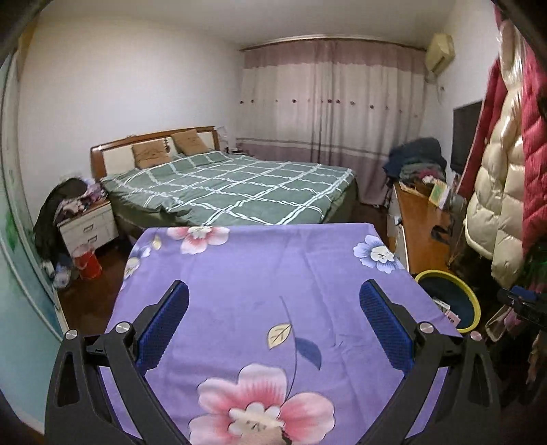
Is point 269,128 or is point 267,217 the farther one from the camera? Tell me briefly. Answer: Point 269,128 is further away.
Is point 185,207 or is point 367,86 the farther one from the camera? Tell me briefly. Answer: Point 367,86 is further away.
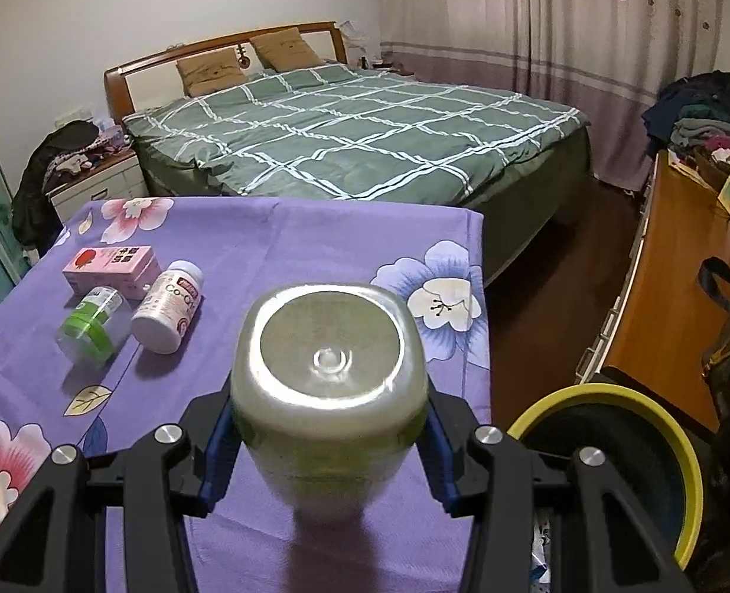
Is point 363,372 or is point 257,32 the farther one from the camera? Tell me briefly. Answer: Point 257,32 is further away.
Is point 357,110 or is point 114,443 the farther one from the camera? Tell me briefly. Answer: Point 357,110 is further away.
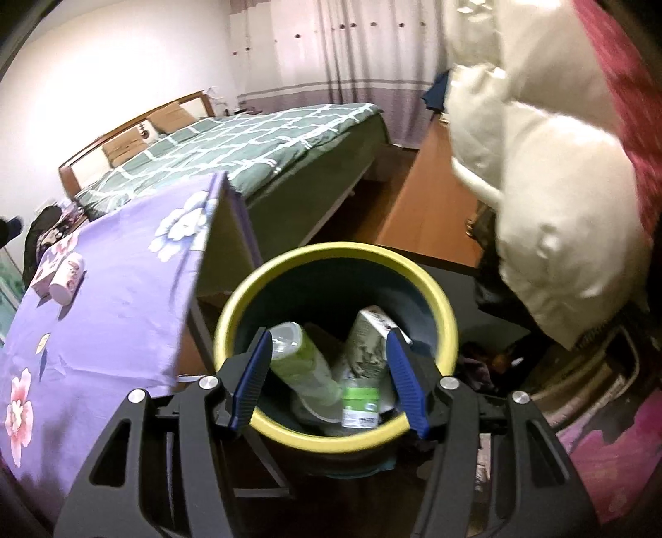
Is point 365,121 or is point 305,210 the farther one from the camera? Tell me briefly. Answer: Point 365,121 is further away.
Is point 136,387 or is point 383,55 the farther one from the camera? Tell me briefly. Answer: Point 383,55 is further away.
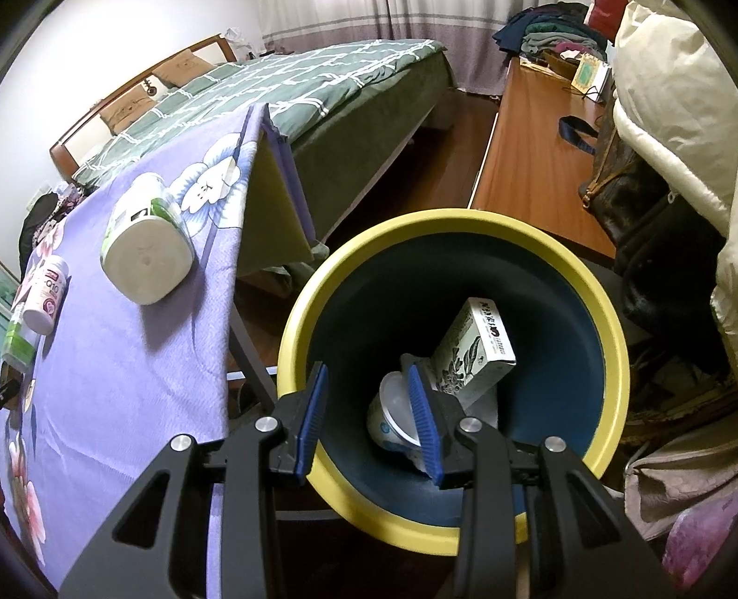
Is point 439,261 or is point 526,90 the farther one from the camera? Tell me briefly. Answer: Point 526,90 is further away.
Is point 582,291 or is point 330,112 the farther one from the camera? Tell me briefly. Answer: Point 330,112 is further away.
